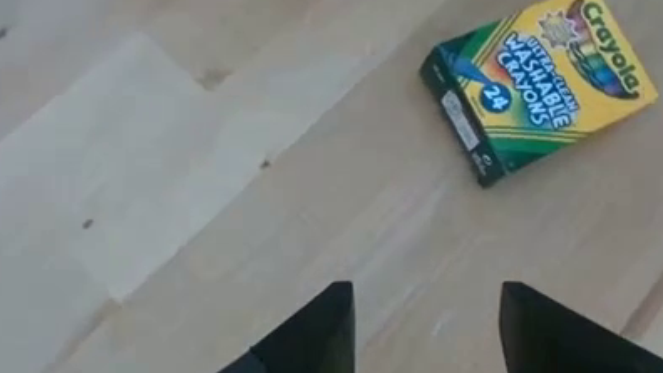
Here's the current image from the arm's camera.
Going by depth from the camera, is the crayon box located at <539, 81> the nearer one relative to pixel <640, 363>? (yes/no)
no
Please report the distance between the lens and pixel <231, 300>. A rough figure will do. Don't use digits.
ten inches
How far back from the lens is pixel <467, 59>? A rough figure will do. Don't use digits.
ten inches
what is distance of pixel <496, 290> to the camera
A rough figure will do. Don't use digits.
ten inches
what is distance of pixel <35, 15> to the camera
A rough figure will do. Don't use digits.
eleven inches
